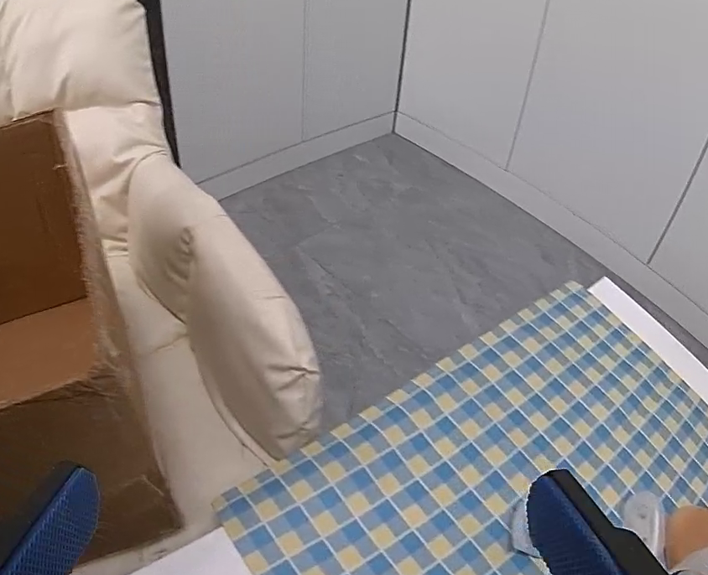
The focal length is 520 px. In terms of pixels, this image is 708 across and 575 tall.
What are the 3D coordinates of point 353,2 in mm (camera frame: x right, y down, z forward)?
(13, -747, 1206)

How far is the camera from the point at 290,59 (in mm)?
1196

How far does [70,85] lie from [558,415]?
584 mm

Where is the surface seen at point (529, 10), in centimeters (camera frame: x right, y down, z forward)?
(43.8, -67.6, 108.0)

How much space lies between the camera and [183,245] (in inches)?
16.62

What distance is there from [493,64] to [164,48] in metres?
0.815

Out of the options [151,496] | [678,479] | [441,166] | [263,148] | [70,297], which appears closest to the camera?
[151,496]

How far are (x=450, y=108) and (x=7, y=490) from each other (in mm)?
1446

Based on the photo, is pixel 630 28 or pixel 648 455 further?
pixel 630 28

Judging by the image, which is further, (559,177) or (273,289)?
(559,177)

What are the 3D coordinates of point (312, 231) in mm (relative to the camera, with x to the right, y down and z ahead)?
(-100, -136, 1252)

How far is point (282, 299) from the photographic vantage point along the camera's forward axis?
0.369 metres

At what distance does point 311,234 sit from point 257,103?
1.172 ft

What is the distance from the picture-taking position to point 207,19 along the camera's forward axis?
975 millimetres

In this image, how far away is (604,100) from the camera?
1054mm

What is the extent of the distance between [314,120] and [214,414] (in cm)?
112.0

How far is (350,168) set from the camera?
145.9 cm

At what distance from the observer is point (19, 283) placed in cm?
42.4

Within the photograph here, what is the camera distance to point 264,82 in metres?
1.189

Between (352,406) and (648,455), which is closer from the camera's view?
(648,455)

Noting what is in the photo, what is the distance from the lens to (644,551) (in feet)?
0.232

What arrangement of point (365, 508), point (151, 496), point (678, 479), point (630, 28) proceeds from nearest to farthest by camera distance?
point (151, 496) → point (365, 508) → point (678, 479) → point (630, 28)

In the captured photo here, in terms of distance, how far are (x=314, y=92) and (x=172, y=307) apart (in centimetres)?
101.0
